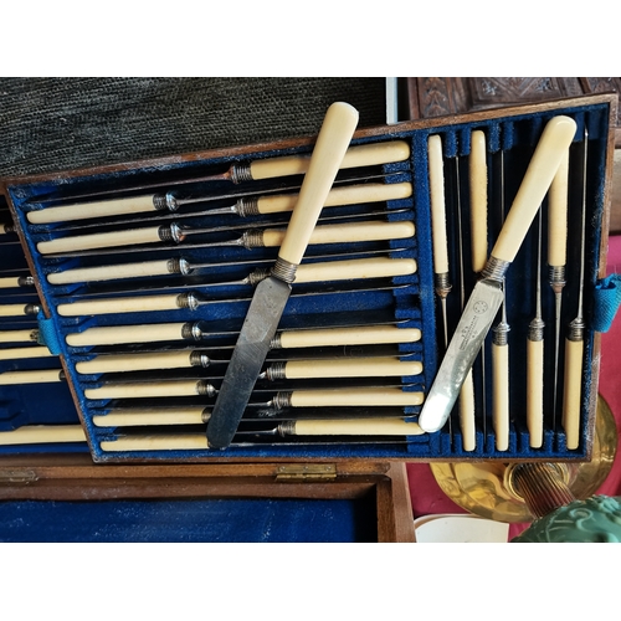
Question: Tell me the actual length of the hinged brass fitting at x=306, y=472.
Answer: 46 millimeters

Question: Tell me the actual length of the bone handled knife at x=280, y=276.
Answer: 250 millimeters

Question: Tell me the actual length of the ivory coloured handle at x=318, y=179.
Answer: 106 millimeters

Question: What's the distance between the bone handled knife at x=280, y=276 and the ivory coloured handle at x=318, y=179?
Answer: 72 millimeters

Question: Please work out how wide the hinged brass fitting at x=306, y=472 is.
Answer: 12 millimeters

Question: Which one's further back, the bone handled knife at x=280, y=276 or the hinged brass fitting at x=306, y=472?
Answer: the hinged brass fitting

